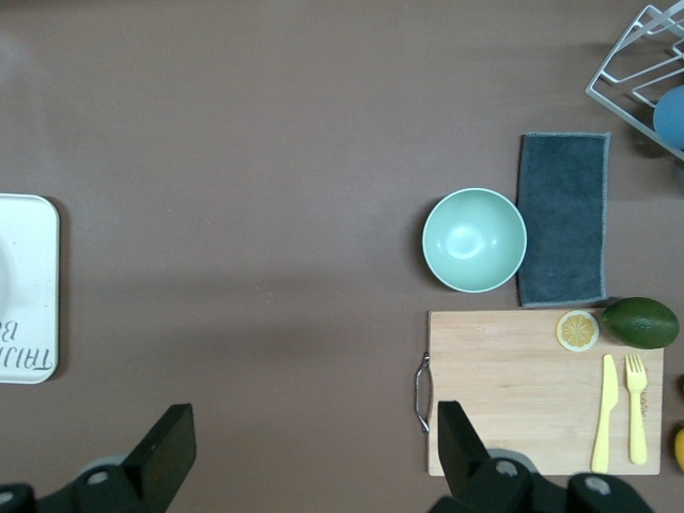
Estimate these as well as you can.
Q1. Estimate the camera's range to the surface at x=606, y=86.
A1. I'd estimate 563 mm.

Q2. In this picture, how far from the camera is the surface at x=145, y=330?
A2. Close to 583 mm.

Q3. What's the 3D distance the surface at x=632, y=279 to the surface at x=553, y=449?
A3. Roughly 265 mm.

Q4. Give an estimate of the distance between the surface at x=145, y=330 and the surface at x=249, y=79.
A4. Around 380 mm, point to point.

